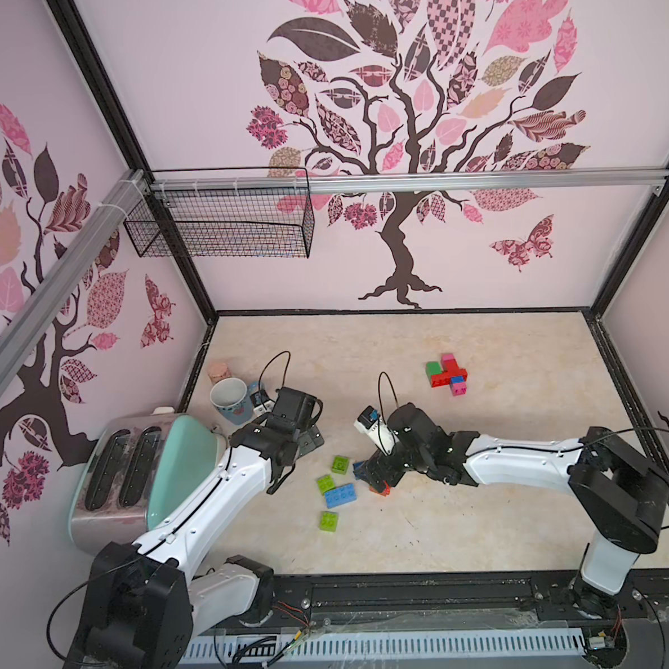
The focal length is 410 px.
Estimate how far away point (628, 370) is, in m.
1.152
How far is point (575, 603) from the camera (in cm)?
73.9
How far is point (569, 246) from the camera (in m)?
1.144
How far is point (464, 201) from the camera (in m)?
1.019
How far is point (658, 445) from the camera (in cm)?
101.3
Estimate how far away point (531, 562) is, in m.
0.805
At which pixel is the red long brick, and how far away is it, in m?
(437, 380), 1.056 m
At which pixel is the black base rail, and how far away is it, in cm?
(336, 601), 76.5 cm
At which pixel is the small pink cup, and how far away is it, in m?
(217, 371), 0.956 m
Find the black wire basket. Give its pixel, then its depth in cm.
(169, 223), 100.0 cm
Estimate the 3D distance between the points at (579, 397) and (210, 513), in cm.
90.3
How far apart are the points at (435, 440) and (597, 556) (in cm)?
28.3
